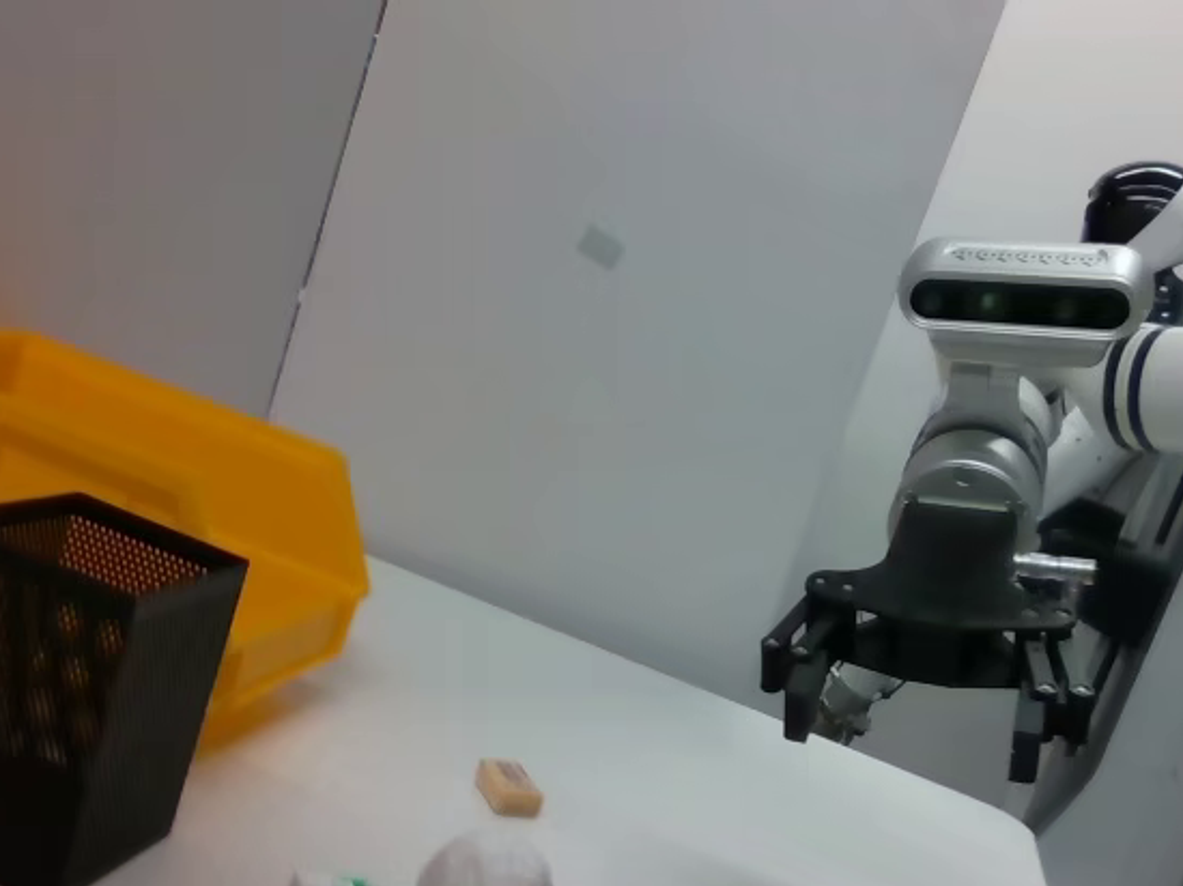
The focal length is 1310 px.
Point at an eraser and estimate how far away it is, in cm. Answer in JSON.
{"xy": [508, 790], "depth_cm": 59.7}
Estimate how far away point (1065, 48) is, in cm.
254.2
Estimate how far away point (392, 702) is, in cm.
68.8
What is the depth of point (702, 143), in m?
0.90
